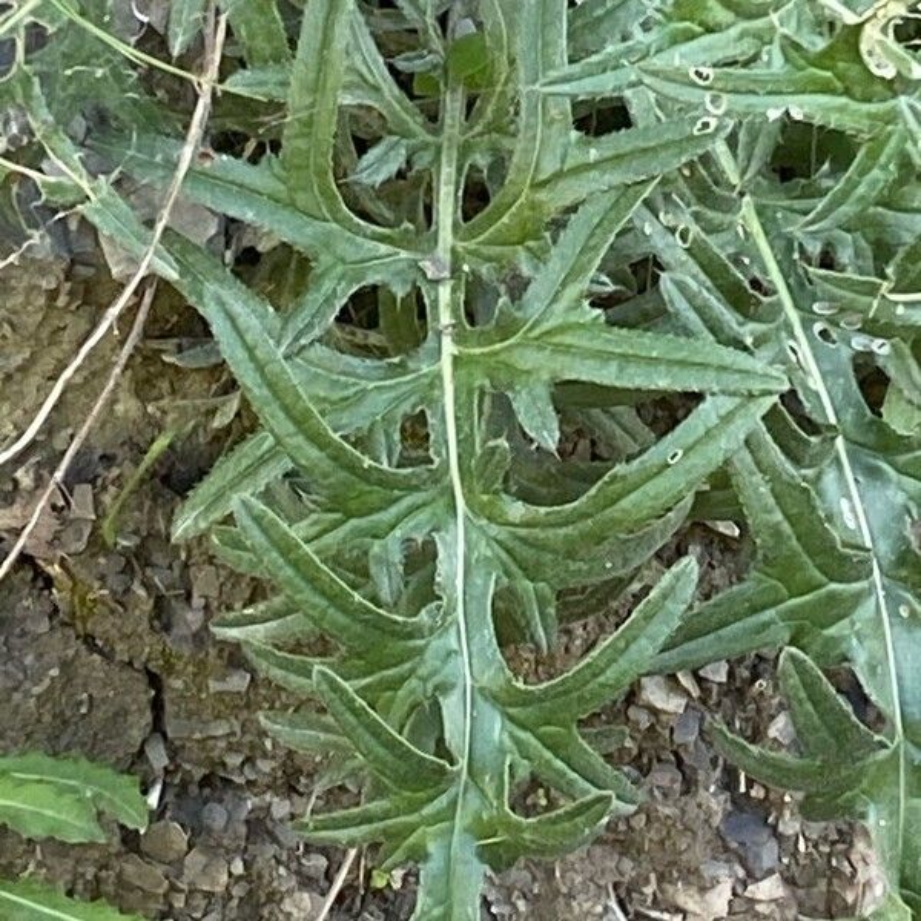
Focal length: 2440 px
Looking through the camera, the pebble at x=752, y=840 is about 30 inches away.
